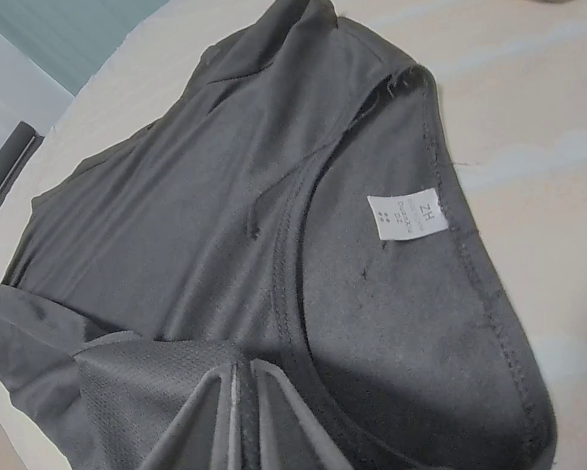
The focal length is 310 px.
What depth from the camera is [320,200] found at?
157mm

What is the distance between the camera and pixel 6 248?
1.500 feet

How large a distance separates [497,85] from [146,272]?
23.3 centimetres

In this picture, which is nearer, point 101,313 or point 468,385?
point 468,385

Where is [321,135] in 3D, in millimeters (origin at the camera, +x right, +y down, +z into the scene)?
(17, -55, 172)

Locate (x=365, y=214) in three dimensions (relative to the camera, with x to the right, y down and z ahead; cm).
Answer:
(3.2, -0.9, 14.1)

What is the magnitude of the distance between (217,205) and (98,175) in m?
0.24

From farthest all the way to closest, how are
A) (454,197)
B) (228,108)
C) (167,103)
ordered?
(167,103), (228,108), (454,197)

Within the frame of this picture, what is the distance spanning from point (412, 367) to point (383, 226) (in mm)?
53

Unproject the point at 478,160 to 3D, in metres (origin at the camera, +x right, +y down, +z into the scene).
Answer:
(0.083, -0.031, 0.128)

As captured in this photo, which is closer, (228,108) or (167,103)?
(228,108)

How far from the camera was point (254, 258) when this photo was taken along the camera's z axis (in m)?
0.16

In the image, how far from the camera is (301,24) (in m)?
0.21

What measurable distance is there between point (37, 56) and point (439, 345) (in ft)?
9.29

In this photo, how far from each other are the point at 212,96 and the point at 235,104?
3.7 cm

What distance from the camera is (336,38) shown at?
208 millimetres

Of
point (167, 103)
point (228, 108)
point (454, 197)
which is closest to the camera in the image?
point (454, 197)

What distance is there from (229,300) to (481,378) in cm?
10.9

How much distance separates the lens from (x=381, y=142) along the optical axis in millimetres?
153

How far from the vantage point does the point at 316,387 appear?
0.11 metres

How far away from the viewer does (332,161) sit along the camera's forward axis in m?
0.16

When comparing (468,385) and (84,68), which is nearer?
(468,385)

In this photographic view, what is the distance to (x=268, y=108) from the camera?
0.20m
